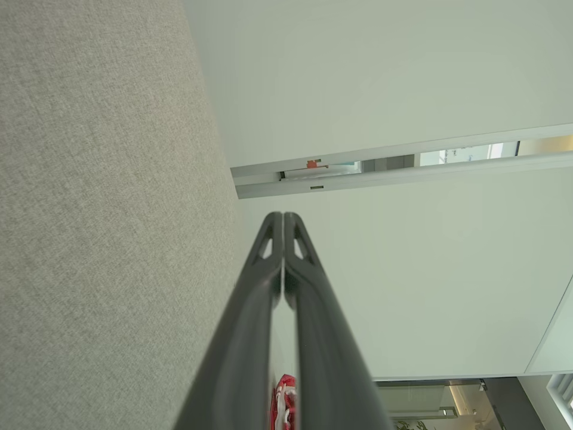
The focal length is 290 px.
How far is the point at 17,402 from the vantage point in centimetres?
12.7

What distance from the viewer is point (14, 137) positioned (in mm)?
129

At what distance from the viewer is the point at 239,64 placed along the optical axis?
2.084 ft

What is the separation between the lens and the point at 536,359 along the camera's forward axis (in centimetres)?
108.9

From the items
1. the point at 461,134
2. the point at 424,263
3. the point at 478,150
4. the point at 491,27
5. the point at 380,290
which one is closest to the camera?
the point at 491,27

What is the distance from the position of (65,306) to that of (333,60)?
643 mm

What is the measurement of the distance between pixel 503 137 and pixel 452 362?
0.872m

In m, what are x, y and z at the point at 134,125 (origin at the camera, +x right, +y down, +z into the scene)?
(-0.117, -0.070, 0.216)

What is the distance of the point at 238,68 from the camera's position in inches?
25.18

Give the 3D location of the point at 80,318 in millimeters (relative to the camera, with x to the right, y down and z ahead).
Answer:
(-119, 60, 161)

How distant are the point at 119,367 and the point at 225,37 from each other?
2.116 feet

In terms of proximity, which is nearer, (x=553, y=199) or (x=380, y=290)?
(x=553, y=199)

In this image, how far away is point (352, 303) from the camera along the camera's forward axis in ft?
3.265

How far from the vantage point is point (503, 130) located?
0.664m

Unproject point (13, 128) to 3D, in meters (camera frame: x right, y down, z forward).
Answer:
(-0.133, -0.042, 0.130)

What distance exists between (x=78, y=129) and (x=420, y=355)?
4.175 ft

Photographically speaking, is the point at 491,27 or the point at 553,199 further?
the point at 553,199

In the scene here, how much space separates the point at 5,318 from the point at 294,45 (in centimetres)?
65.3

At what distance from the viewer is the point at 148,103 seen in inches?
9.32

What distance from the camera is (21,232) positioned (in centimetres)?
13.2

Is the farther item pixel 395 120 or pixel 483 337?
pixel 483 337

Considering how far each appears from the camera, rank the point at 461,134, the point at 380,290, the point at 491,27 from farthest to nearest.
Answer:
the point at 380,290 > the point at 461,134 > the point at 491,27

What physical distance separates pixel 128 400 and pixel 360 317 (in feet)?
3.087
